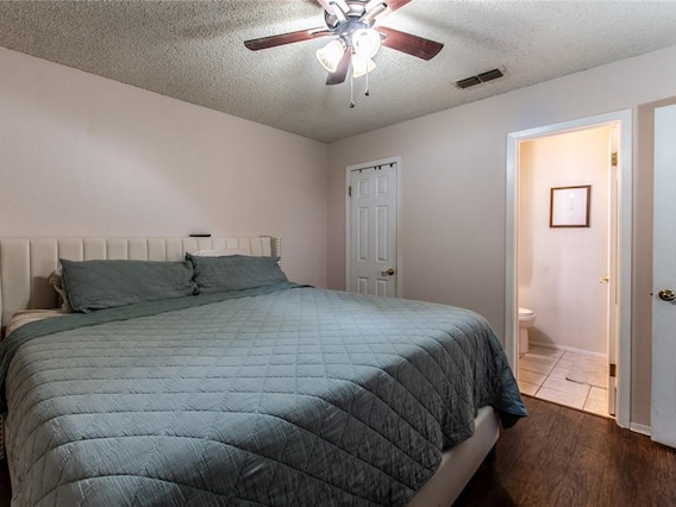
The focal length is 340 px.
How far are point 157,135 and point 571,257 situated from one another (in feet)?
14.0

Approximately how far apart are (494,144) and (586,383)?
2.18 meters

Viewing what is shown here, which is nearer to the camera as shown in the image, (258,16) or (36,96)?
(258,16)

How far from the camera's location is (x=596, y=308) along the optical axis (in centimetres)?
364

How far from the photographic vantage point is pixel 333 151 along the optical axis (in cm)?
409

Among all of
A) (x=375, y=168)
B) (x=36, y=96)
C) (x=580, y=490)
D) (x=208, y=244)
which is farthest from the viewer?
(x=375, y=168)

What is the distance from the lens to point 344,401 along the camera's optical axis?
3.23 ft

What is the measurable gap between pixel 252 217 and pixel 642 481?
3.26 metres

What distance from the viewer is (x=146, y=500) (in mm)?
593

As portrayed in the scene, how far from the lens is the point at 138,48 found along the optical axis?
6.64 ft

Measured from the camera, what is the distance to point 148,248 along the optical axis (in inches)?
99.0

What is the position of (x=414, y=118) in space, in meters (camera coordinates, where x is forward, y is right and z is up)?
(3.31, 0.74, 1.31)

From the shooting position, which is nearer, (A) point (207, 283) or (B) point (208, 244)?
(A) point (207, 283)

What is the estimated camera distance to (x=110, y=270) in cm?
206

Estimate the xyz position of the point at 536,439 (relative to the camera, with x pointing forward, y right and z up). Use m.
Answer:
(2.14, 1.21, -1.15)

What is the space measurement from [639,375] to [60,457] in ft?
9.76

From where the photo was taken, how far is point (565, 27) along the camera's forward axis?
6.42 feet

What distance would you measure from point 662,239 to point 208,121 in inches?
134

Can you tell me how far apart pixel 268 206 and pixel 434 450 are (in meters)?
2.77

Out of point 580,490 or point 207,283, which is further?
point 207,283

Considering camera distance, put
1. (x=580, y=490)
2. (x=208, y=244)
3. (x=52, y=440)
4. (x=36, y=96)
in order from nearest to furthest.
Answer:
(x=52, y=440) < (x=580, y=490) < (x=36, y=96) < (x=208, y=244)

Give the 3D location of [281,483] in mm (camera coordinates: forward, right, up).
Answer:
(787, -135, -542)

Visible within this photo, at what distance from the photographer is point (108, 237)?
7.74 ft
